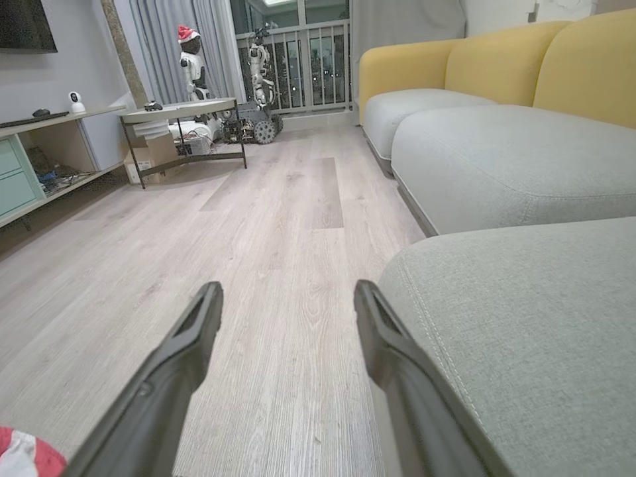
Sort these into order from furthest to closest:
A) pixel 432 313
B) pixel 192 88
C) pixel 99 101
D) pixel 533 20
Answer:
pixel 192 88 > pixel 99 101 > pixel 533 20 > pixel 432 313

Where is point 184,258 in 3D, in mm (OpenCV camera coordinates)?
(-508, 79, 1224)

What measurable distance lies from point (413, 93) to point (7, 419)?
2.452 meters

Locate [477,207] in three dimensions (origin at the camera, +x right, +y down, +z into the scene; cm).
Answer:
(35.3, -6.9, 77.2)

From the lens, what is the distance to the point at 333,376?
28.27 inches

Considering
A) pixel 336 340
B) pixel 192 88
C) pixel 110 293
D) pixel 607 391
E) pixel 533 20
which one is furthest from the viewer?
pixel 192 88

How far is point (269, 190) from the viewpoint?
1.897 metres

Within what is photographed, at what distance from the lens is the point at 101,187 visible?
89.79 inches

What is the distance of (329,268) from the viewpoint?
110.1 centimetres

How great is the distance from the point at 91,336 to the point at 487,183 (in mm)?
1084

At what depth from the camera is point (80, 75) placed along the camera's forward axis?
223.1 cm

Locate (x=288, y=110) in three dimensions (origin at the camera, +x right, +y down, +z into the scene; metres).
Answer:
(-0.350, -1.522, 3.930)

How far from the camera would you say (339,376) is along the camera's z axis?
0.717m

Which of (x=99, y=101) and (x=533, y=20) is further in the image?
(x=99, y=101)

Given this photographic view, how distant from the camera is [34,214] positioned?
74.13 inches

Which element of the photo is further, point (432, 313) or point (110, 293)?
point (110, 293)

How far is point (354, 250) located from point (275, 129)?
8.259ft

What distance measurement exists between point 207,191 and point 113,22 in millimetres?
1644

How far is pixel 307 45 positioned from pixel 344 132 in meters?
1.201

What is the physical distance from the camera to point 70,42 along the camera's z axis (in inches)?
84.73

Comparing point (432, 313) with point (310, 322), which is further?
point (310, 322)

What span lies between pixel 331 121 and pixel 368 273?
118.25 inches

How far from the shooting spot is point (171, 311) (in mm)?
943
